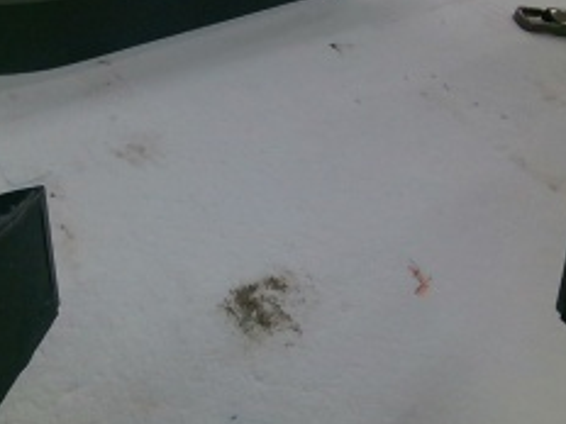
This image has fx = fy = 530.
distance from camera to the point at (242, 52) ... 258 mm
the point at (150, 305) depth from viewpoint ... 154 mm
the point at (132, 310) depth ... 151 mm
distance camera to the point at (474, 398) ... 160 mm
